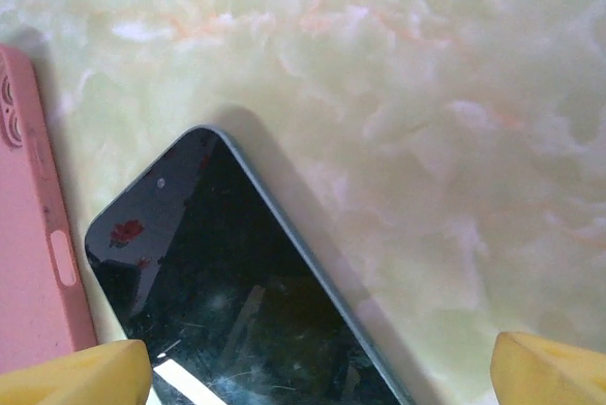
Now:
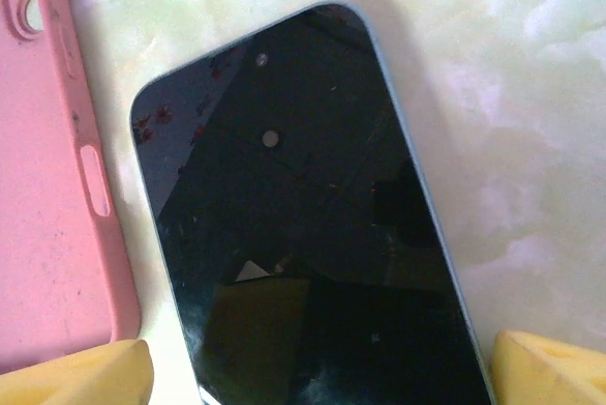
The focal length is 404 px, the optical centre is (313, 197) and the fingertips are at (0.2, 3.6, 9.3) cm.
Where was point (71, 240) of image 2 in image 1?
[48, 305]
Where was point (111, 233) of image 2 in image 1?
[74, 299]
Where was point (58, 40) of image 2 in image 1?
[33, 151]
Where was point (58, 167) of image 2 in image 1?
[36, 249]
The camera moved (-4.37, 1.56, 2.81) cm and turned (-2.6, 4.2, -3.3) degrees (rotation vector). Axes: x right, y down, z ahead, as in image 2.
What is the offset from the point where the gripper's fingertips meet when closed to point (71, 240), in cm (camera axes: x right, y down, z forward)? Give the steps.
Match in image 1: (48, 305)
Lens distortion: small
Without the rotation = (48, 305) rotated by (2.6, -4.2, 3.3) degrees = (1, 274)
Parallax in x = 1 − 71 = -70 px
Pixels from centre = 1 − 313 = -312 px
Depth = (focal length × move right − pixels from centre × move ahead) / parallax = (404 × (-4.37) − (-312) × 2.81) / (-70) = (-1765.48 − (-876.72)) / (-70) = -888.76 / (-70) = 12.7 cm
Right of the camera = (x − centre x) × depth / focal length = (71 − 313) × 12.7 / 404 = -7.6 cm
Down from the camera = (y − centre y) × depth / focal length = (240 − 197) × 12.7 / 404 = 1.4 cm
From the fingertips = (right, down, depth) − fingertips = (-7.6, 1.4, 12.7) − (0.2, 3.6, 9.3) = (-7.8, -2.2, 3.4) cm
Between the fingers? no
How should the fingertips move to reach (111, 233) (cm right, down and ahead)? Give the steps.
Match in image 1: (74, 299)
Lens distortion: small
Without the rotation = (74, 299) rotated by (2.6, -4.2, 3.3) degrees = (30, 269)
Parallax in x = 30 − 111 = -81 px
Pixels from centre = 30 − 313 = -283 px
Depth = (focal length × move right − pixels from centre × move ahead) / parallax = (404 × (-4.37) − (-283) × 2.81) / (-81) = (-1765.48 − (-795.23)) / (-81) = -970.25 / (-81) = 12.0 cm
Right of the camera = (x − centre x) × depth / focal length = (111 − 313) × 12.0 / 404 = -6.0 cm
Down from the camera = (y − centre y) × depth / focal length = (233 − 197) × 12.0 / 404 = 1.1 cm
From the fingertips = (right, down, depth) − fingertips = (-6.0, 1.1, 12.0) − (0.2, 3.6, 9.3) = (-6.2, -2.5, 2.7) cm
Between the fingers? no
